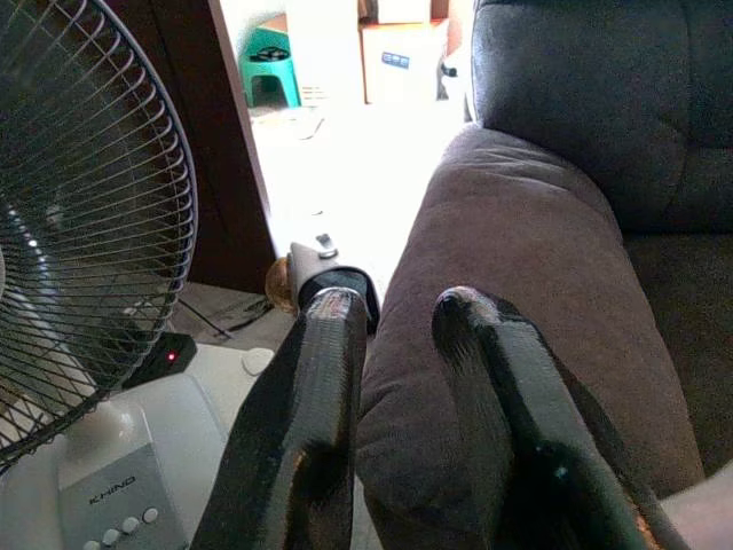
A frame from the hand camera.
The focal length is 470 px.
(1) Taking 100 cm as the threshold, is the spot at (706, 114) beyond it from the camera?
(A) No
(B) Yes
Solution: A
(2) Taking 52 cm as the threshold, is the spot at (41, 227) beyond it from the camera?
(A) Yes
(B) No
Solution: B
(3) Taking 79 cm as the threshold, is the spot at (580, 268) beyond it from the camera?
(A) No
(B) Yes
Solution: A
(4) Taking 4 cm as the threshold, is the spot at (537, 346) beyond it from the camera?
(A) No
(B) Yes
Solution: B
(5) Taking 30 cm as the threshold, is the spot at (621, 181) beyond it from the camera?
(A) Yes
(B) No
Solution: A
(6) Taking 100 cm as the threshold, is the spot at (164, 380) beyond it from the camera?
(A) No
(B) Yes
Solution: A
